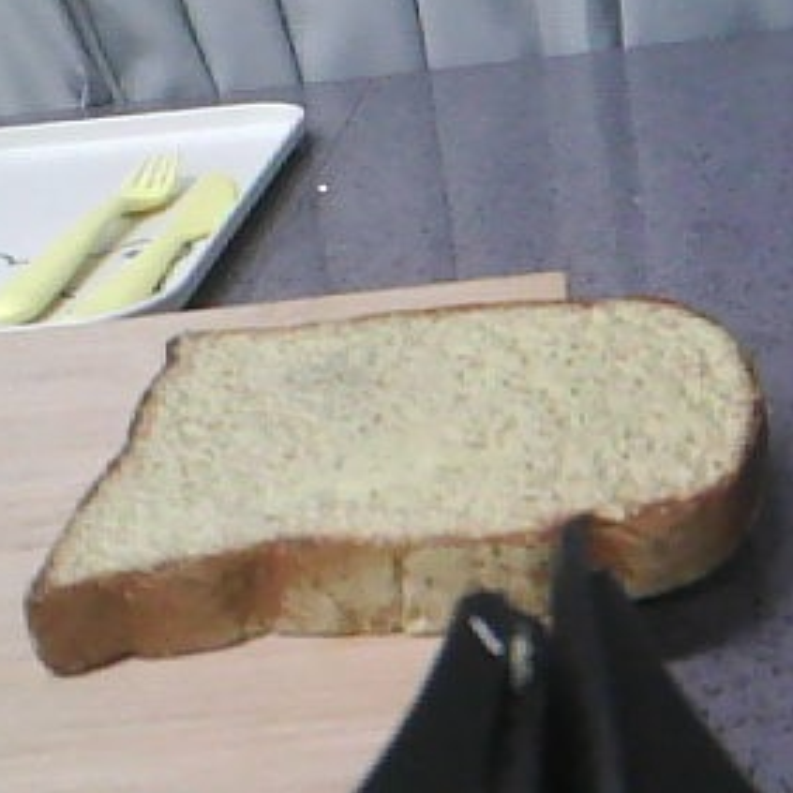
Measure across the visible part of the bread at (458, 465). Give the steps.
Real size ≈ 13.9 cm
Edge pixels: (79, 508), (764, 431)
Apparent size = √((764 − 79)² + (508 − 431)²) = 689 px
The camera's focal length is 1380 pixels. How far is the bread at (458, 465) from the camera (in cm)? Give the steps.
Depth = focal length × real size ÷ apparent size = 1380 × 13.9 ÷ 689 = 27.8 cm
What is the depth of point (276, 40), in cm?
76.9
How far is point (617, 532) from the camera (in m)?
0.253
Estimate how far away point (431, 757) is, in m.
0.085
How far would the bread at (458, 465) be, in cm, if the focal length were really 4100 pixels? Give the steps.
Depth = focal length × real size ÷ apparent size = 4100 × 13.9 ÷ 689 = 82.7 cm
